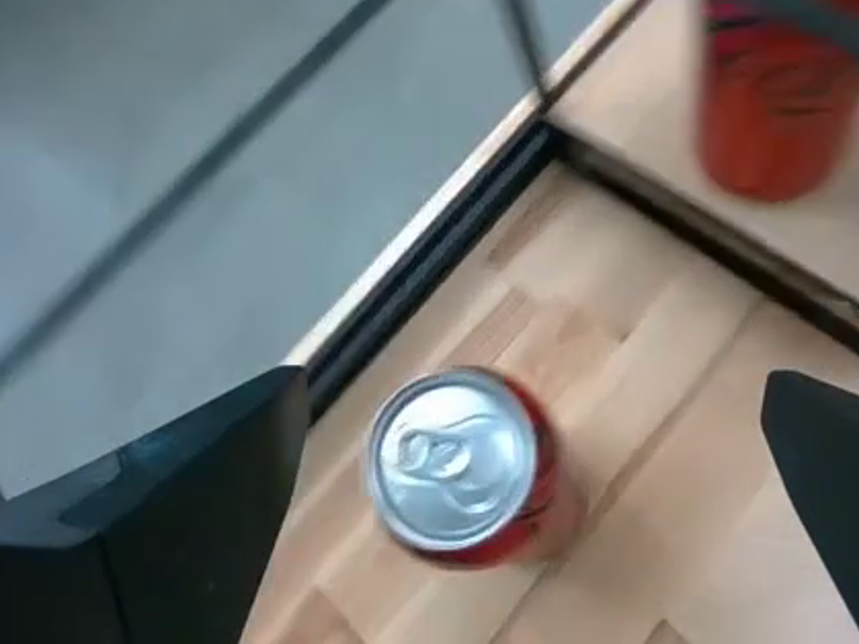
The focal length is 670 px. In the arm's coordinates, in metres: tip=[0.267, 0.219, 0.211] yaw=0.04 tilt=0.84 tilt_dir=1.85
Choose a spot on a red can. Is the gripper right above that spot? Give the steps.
Red can: at (456, 464)
Going straight down, the gripper lands at: (625, 529)
Error right in the picture ≈ -0.041 m
Error up in the picture ≈ 0.009 m
Picture right, in the arm's axes = (cos(yaw), sin(yaw)) = (cos(0.04), sin(0.04)) = (0.999, 0.040)
Picture up, in the arm's axes = (-sin(yaw), cos(yaw)) = (-0.040, 0.999)
Move = error right · picture right + error up · picture up = -0.041 · (0.999, 0.040) + 0.009 · (-0.040, 0.999) = (-0.041, 0.007) m
New position = tip + move = (0.267, 0.219) + (-0.041, 0.007) = (0.226, 0.226) m
Distance to move = √((-0.041)² + 0.007²) = 0.042 m
Lined up (within 0.02 m)? 0.042 ≥ 0.02, so no
